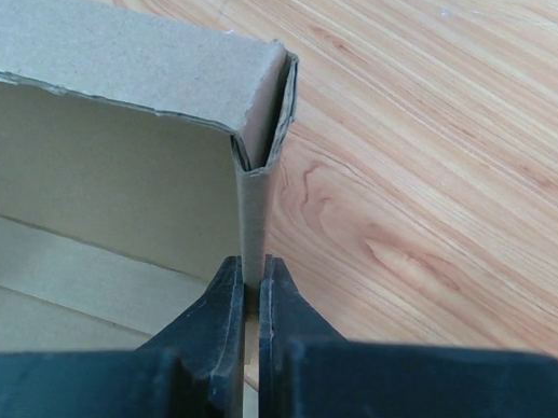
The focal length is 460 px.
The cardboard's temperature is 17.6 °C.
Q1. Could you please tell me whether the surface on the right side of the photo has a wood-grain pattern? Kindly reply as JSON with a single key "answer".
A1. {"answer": "yes"}

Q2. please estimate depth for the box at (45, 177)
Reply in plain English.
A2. Relative to the camera, the box at (45, 177) sits at a depth of 16.6 cm.

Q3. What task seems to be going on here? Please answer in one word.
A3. Grasping

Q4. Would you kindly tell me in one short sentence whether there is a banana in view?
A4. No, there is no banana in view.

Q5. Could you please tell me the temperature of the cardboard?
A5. It is 17.6 °C.

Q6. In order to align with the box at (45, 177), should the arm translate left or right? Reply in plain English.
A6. In this image, the box at (45, 177) sits on the gripper's left.

